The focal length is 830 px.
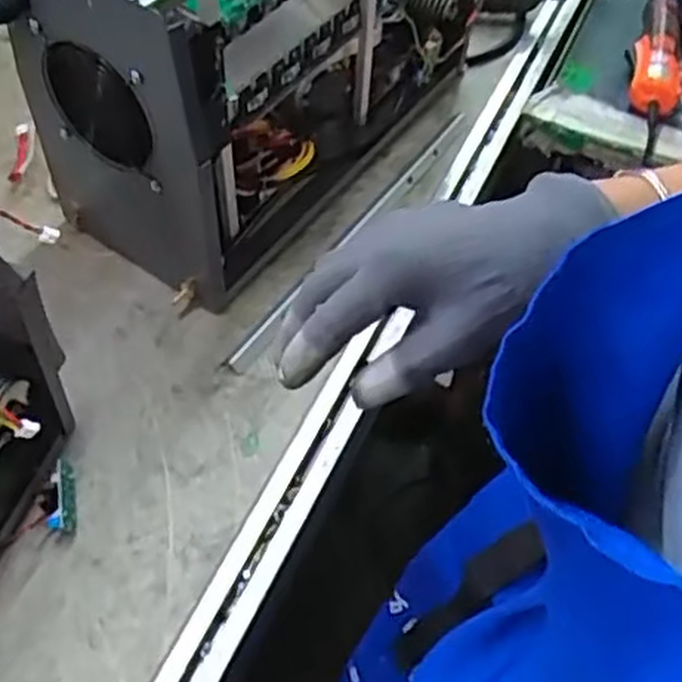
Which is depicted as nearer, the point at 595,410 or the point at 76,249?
the point at 595,410

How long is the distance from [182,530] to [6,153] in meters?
0.496

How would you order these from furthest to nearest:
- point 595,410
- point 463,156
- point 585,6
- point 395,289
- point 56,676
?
point 585,6
point 463,156
point 56,676
point 395,289
point 595,410

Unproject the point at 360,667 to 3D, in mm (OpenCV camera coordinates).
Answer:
(14, 257, 680)

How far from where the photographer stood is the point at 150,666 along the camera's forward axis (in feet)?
1.882

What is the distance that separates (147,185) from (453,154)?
0.364m

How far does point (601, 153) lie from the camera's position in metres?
0.891

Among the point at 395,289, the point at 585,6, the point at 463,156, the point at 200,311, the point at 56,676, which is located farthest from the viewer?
the point at 585,6

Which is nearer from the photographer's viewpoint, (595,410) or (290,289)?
(595,410)

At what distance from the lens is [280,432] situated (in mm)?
683

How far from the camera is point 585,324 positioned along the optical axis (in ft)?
0.976

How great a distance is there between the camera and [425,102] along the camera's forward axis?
0.925m

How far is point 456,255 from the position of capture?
38.2 cm

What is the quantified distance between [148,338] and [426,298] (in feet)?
1.330

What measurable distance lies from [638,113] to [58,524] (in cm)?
71.3

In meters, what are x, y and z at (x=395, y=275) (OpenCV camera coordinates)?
(0.025, -0.030, 0.383)

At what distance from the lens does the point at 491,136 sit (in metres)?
0.906

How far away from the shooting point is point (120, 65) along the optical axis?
0.559 m

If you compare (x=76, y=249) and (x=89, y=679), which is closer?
(x=89, y=679)

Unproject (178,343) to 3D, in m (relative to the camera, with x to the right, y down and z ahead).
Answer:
(-0.145, 0.002, 0.731)

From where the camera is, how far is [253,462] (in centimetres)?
66.5

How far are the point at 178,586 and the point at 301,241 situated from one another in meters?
0.343

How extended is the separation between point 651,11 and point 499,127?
0.828 feet
